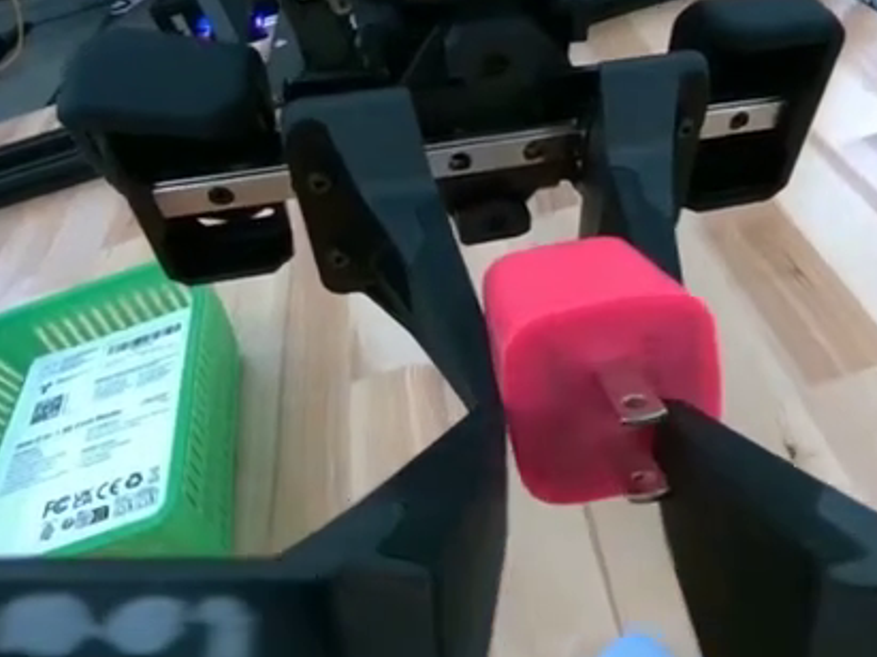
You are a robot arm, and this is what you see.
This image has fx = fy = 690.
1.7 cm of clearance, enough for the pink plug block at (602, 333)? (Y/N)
N
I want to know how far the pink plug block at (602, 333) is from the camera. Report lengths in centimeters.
10.3 cm
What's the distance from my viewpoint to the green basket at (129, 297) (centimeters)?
32.6 cm
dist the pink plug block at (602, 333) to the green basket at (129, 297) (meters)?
0.300 m
